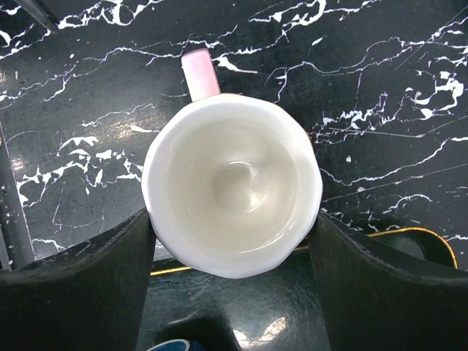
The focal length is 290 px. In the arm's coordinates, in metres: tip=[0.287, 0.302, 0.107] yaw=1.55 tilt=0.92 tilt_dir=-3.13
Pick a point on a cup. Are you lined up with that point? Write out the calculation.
Cup: at (231, 179)
Going straight down, the gripper lands at: (233, 215)
Error right in the picture ≈ -0.001 m
Error up in the picture ≈ 0.019 m
Picture right, in the arm's axes = (cos(yaw), sin(yaw)) = (cos(1.55), sin(1.55)) = (0.021, 1.000)
Picture up, in the arm's axes = (-sin(yaw), cos(yaw)) = (-1.000, 0.021)
Move = error right × picture right + error up × picture up = -0.001 × (0.021, 1.000) + 0.019 × (-1.000, 0.021) = (-0.019, -0.001) m
New position = tip + move = (0.287, 0.302) + (-0.019, -0.001) = (0.268, 0.301) m
Distance to move = √((-0.019)² + (-0.001)²) = 0.019 m
Lined up (within 0.02 m)? 0.019 < 0.02, so yes
